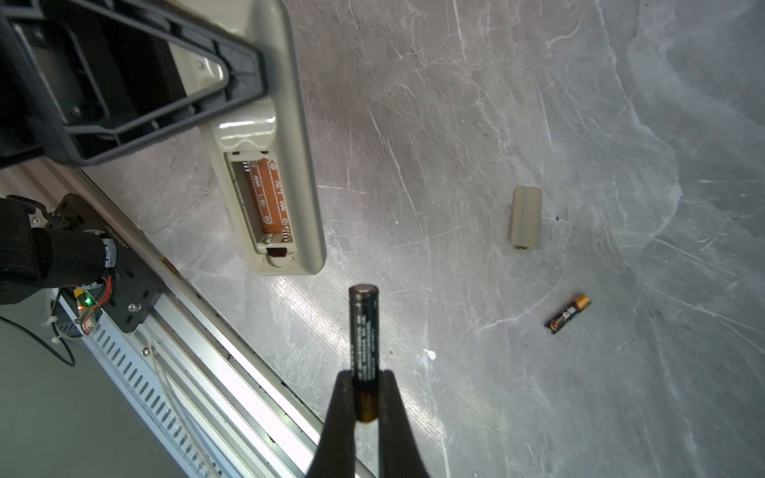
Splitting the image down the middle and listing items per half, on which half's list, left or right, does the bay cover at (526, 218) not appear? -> left
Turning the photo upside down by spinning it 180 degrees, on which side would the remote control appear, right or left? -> right
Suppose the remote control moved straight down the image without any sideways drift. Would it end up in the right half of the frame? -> no
